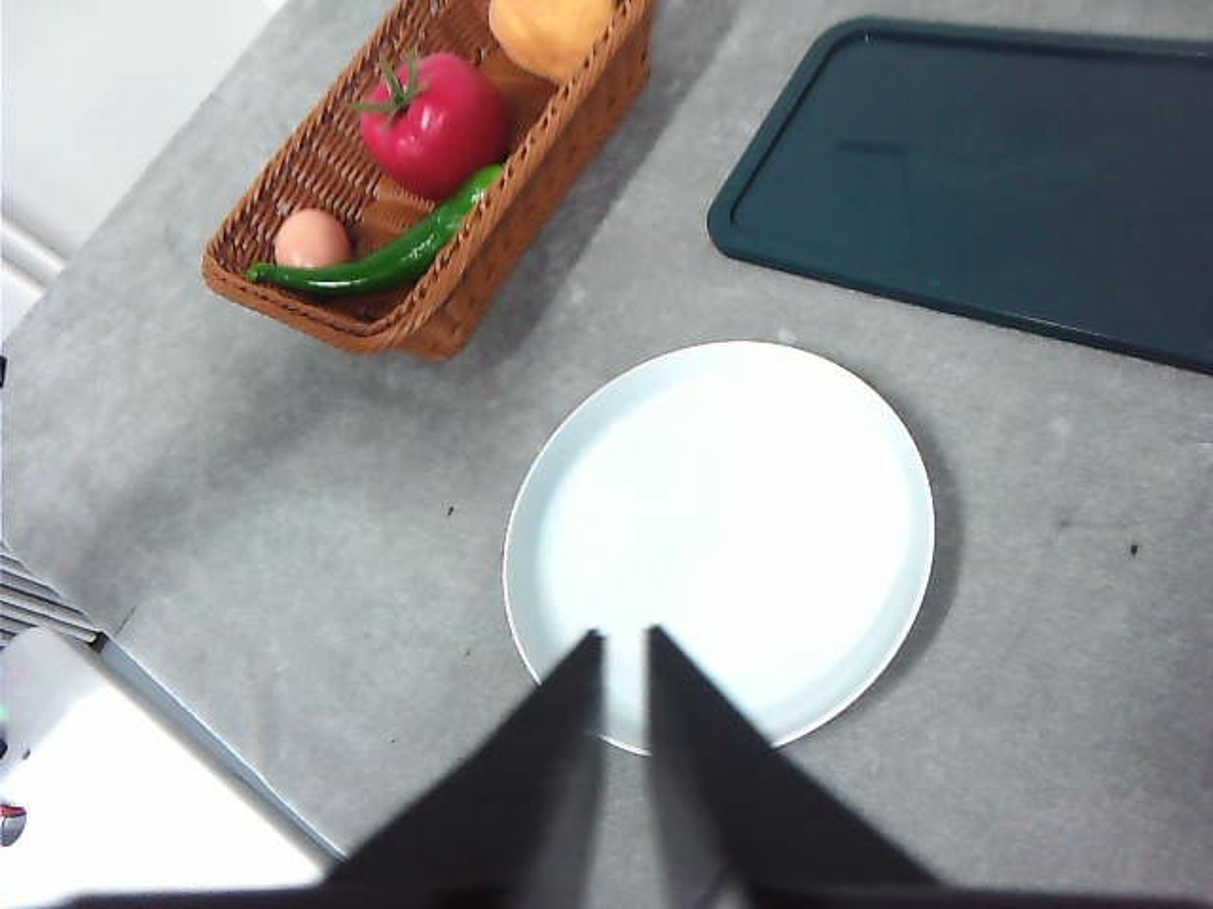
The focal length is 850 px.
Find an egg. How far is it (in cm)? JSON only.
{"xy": [313, 239], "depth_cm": 54.0}
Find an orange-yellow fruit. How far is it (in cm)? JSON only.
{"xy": [546, 29], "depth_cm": 48.3}
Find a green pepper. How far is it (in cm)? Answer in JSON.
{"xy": [381, 256], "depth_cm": 49.8}
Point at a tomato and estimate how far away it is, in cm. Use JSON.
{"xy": [438, 118], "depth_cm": 49.0}
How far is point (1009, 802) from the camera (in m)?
0.287
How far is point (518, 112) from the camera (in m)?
0.561
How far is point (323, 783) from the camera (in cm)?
39.2
